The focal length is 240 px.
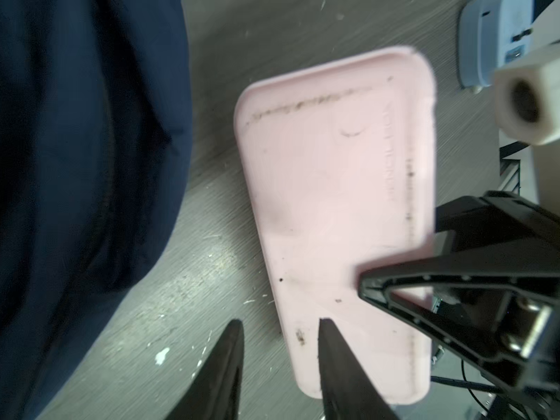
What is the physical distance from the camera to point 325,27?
173 millimetres

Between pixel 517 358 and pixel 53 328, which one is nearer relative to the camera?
pixel 517 358

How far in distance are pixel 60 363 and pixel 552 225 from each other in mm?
250

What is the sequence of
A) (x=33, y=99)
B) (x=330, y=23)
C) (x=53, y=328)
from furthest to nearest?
(x=330, y=23), (x=53, y=328), (x=33, y=99)

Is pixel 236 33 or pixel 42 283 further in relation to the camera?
pixel 236 33

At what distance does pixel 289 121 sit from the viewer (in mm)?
106

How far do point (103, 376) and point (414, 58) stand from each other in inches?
8.74

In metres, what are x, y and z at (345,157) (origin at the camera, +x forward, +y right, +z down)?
(0.109, 0.031, -0.023)

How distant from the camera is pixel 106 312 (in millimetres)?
134

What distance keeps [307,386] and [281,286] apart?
0.082 metres

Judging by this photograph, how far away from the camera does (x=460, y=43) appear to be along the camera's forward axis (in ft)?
0.874

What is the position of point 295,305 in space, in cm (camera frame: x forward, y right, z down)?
(14.8, 1.0, 5.5)

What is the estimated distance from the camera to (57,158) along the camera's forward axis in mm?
107

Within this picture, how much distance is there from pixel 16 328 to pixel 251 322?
132 millimetres

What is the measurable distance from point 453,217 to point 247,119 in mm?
129

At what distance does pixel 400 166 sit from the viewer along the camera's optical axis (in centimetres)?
10.8

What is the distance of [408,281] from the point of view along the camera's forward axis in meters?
0.119

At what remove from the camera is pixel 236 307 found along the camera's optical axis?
0.180 m

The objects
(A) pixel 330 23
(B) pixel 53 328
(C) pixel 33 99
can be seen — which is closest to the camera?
(C) pixel 33 99

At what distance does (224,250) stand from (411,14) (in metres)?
0.265

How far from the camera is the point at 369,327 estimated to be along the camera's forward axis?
0.475 feet

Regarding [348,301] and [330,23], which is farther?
[330,23]

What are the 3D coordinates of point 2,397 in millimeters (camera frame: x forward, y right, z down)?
(116, -134, 84)
